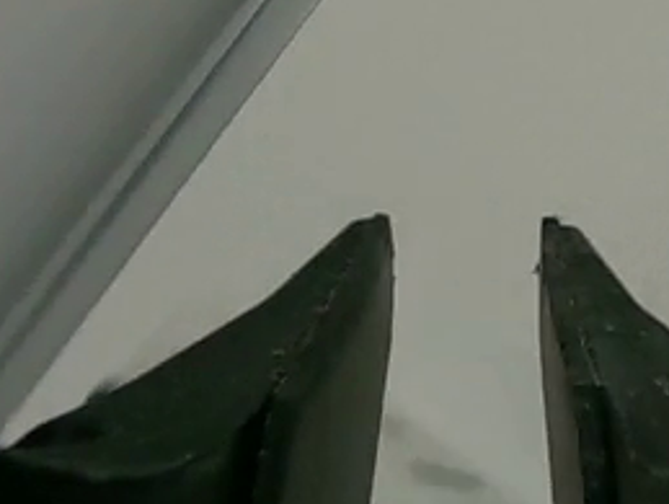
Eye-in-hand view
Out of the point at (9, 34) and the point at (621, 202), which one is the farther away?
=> point at (9, 34)
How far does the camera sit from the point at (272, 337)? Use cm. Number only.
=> 10.3
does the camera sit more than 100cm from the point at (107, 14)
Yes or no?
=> No.
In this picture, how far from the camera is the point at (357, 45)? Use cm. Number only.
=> 50.4
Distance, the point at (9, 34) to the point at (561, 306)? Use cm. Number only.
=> 43.7
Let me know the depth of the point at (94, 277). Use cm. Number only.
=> 54.6
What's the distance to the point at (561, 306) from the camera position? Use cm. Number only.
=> 10.7
